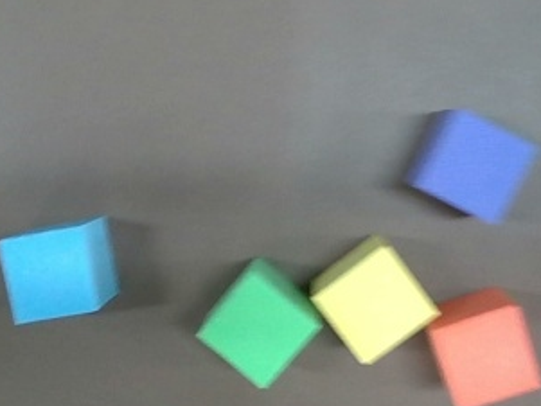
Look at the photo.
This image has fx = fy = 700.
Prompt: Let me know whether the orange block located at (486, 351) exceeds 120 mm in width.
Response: no

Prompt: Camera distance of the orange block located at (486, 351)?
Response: Approximately 487 mm.

